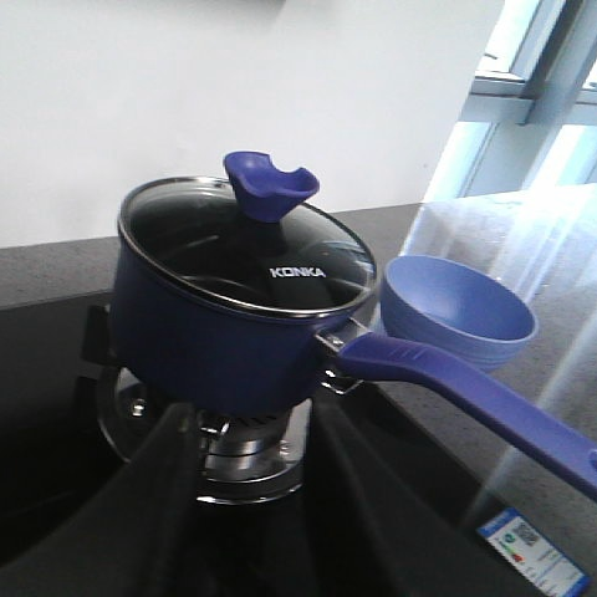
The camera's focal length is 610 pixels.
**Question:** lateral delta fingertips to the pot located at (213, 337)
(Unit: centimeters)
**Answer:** Left: 2.0 cm.

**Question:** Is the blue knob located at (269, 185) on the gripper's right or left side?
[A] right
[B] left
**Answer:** A

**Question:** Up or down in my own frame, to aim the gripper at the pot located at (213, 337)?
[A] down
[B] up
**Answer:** A

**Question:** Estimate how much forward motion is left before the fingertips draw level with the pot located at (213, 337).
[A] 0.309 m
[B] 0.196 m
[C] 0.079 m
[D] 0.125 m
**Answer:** B

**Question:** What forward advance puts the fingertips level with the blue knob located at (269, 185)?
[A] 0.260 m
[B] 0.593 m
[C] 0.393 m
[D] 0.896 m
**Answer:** A

